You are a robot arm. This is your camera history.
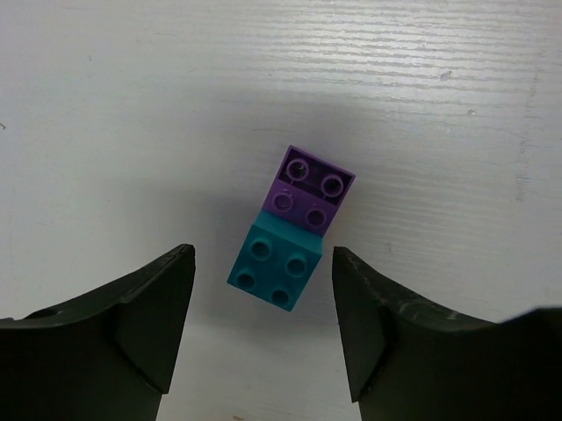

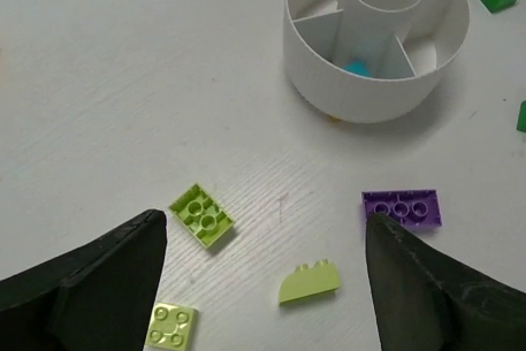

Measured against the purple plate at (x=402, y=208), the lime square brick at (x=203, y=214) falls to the left in the image.
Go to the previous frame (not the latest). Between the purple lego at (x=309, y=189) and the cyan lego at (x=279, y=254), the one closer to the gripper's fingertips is the cyan lego.
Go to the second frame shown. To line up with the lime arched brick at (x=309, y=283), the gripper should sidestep right.
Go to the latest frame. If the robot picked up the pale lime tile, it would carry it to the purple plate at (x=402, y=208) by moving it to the right in the frame.
